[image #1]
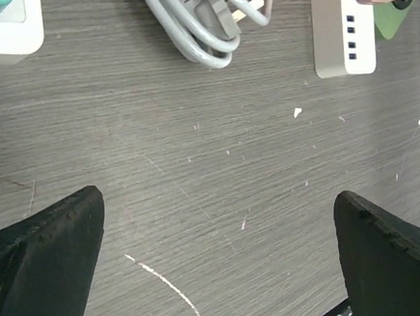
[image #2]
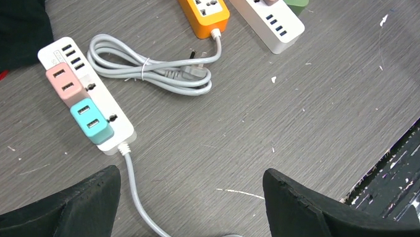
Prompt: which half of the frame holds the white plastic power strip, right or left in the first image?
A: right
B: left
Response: A

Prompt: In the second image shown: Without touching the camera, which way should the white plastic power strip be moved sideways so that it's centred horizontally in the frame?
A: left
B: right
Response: B

